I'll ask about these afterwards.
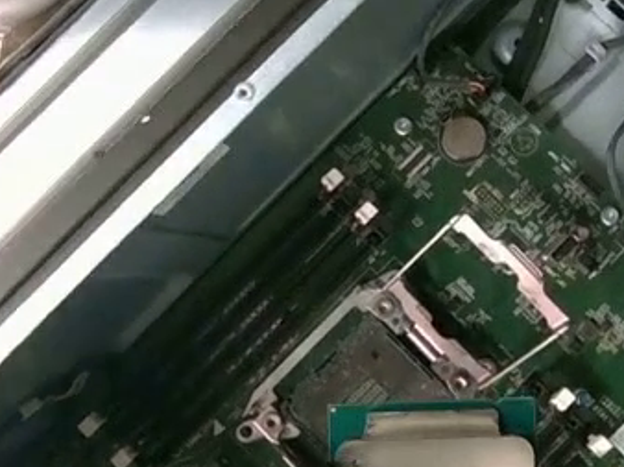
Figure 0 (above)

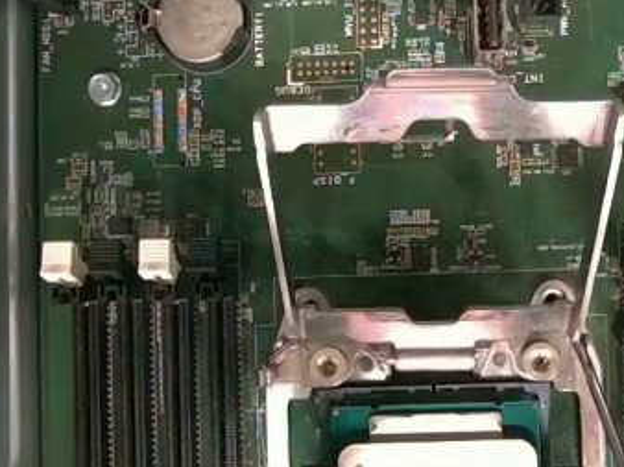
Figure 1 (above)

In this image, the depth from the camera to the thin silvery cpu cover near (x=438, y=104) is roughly 16.3 centimeters.
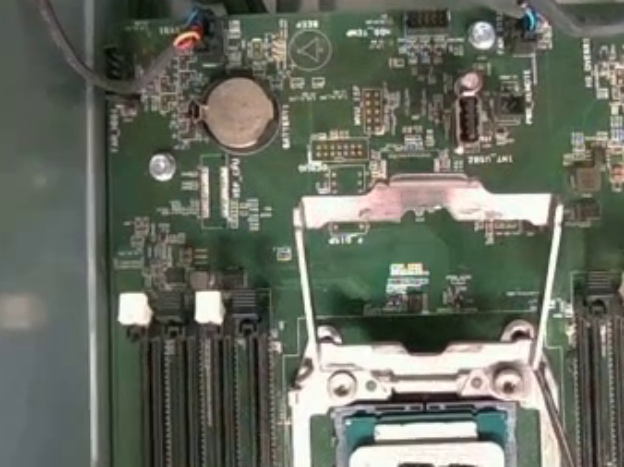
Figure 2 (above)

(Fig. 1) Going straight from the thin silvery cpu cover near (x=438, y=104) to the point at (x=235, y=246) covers 5.6 centimeters.
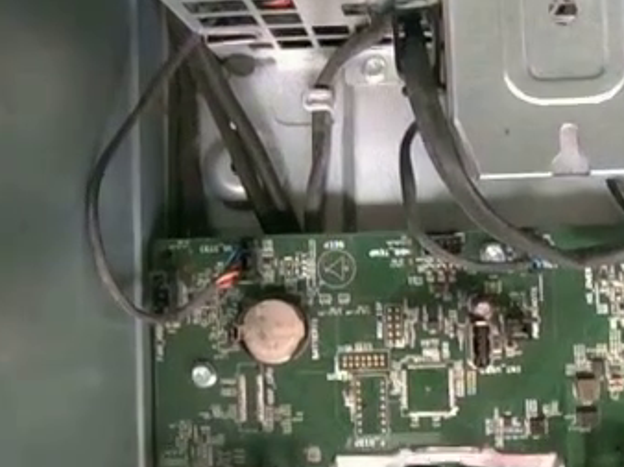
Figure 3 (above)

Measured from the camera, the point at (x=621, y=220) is 23.6 centimeters away.
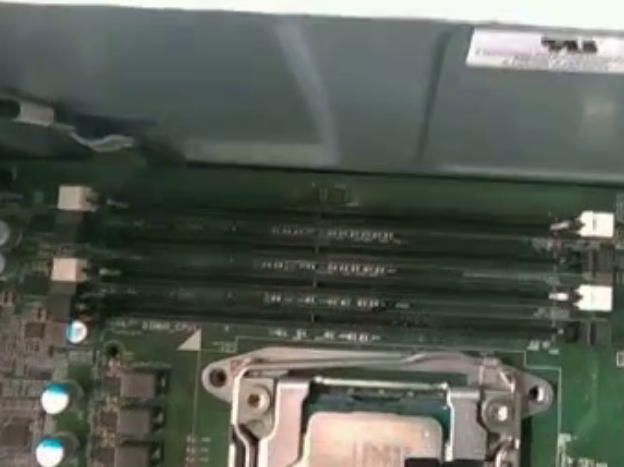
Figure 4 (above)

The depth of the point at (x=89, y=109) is 18.4 centimeters.
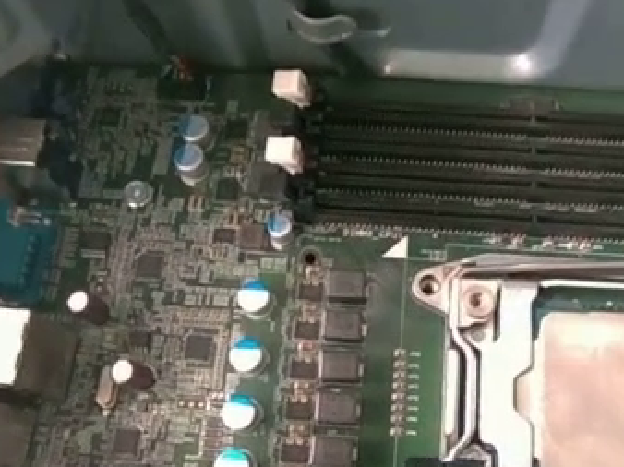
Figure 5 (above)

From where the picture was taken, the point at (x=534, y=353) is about 17.9 centimeters away.
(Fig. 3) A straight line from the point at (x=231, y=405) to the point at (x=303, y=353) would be 2.9 centimeters long.
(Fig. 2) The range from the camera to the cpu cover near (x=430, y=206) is 20.3 centimeters.
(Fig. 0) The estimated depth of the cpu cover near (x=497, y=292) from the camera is 32.0 centimeters.
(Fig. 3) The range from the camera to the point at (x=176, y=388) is 24.5 centimeters.
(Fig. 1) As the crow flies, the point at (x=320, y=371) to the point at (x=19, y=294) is 6.9 centimeters.
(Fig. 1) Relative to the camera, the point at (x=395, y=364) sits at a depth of 16.1 centimeters.
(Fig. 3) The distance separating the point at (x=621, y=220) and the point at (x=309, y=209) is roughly 10.5 centimeters.
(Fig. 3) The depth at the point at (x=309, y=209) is 25.1 centimeters.
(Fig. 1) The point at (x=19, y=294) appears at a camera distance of 17.2 centimeters.
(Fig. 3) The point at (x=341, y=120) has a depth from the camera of 25.4 centimeters.
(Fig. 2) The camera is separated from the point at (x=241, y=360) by 21.4 centimeters.
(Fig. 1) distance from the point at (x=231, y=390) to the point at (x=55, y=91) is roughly 8.1 centimeters
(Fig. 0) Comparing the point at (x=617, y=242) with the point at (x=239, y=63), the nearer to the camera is the point at (x=239, y=63).
